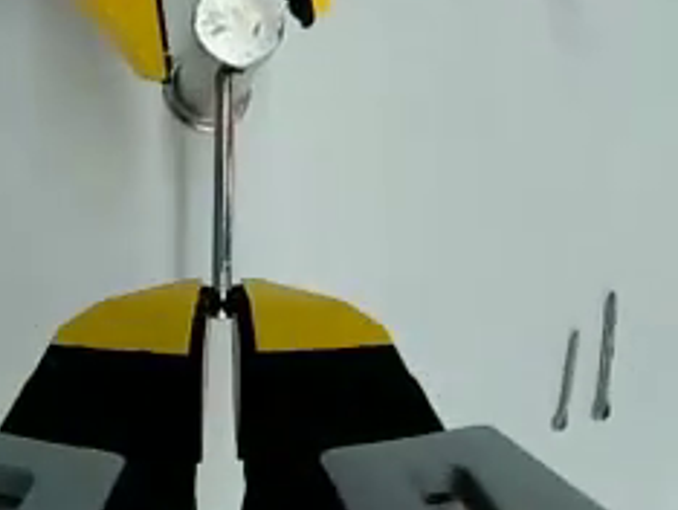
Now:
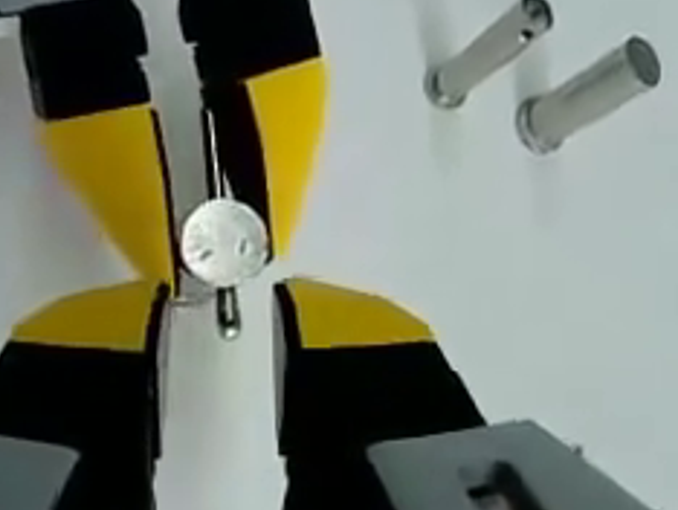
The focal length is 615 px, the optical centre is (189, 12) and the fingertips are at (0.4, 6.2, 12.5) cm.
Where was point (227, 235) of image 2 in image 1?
[242, 18]
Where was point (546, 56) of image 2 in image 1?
out of view
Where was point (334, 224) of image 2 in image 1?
[354, 47]
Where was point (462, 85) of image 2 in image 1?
out of view
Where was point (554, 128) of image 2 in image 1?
out of view
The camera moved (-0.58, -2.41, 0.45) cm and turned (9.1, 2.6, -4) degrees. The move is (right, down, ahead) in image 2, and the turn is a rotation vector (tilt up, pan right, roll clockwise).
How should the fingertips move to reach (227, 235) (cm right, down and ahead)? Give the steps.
Same point in image 1: (242, 18)
Lens distortion: too large to triangulate
Depth by eye ~ 12.0 cm
Right of the camera ~ 0.8 cm
Down from the camera ~ 4.6 cm
Offset = (right, down, depth) - fingertips = (0.8, 4.6, 12.0) - (0.4, 6.2, 12.5) = (0.4, -1.6, -0.5) cm
Would the fingertips close on that exact spot? maybe
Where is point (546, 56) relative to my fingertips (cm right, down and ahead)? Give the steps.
Same point in image 1: out of view, so can't triangulate
Depth by eye ~ 23.8 cm
Right of the camera ~ 15.7 cm
Down from the camera ~ 2.0 cm
Offset = (right, down, depth) - fingertips = (15.7, 2.0, 23.8) - (0.4, 6.2, 12.5) = (15.3, -4.2, 11.3) cm
Would the fingertips close on that exact spot? no
